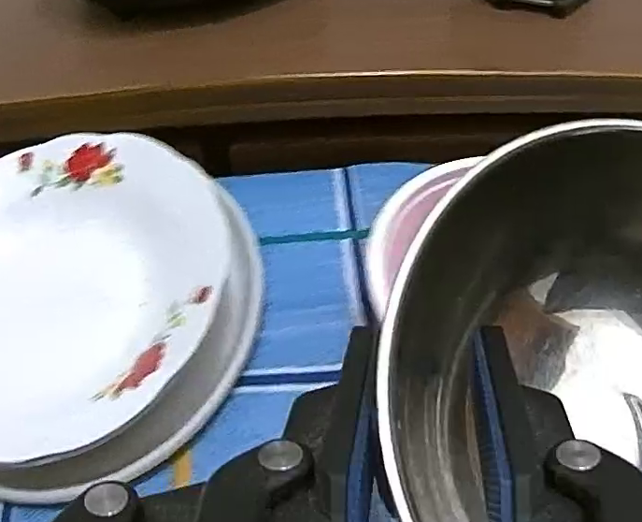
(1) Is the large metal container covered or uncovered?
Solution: The large metal container is uncovered.
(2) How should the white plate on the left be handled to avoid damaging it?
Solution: It should be gripped gently by its rim, kept level, and set down softly to avoid chipping it.
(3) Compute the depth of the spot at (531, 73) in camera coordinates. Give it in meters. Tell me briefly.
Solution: 0.306 m from the camera.
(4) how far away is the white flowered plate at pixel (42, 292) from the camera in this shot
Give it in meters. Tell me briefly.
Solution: Depth: 0.262 m.
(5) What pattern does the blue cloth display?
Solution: The blue cloth displays a pattern of intersecting stripes in darker and lighter colours.
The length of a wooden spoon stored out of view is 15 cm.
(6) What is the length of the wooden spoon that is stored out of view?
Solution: The wooden spoon stored out of view is 15 cm long.
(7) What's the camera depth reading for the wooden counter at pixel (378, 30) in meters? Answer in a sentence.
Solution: It's about 0.340 m away.
